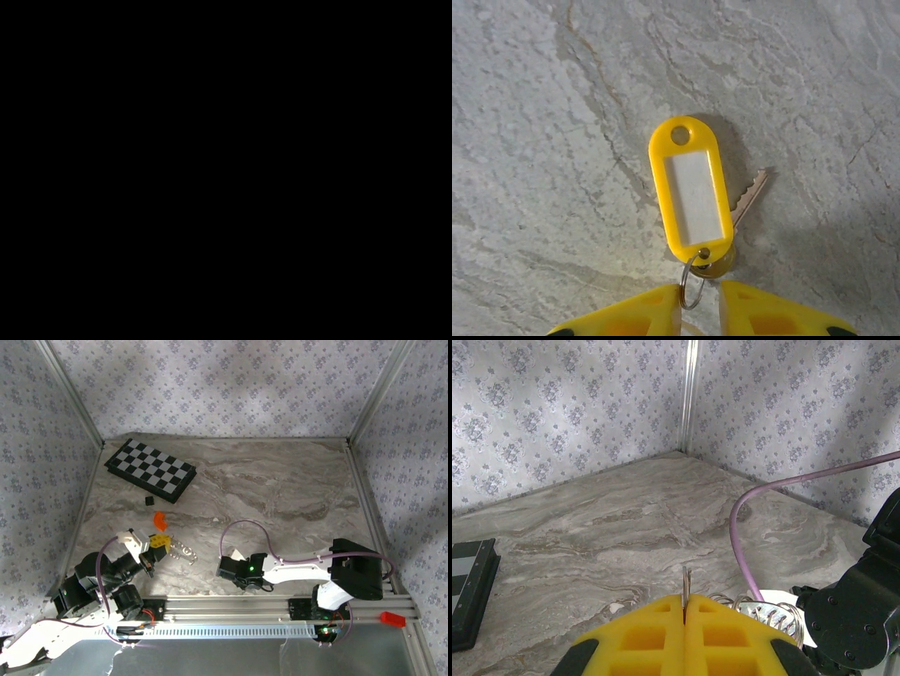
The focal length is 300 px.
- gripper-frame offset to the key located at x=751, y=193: right: 1.8 centimetres / up: 2.5 centimetres / forward: 2.2 centimetres
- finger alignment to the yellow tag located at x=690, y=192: left: 0.3 centimetres / up: 2.7 centimetres
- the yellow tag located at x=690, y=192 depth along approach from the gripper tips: 1.9 centimetres
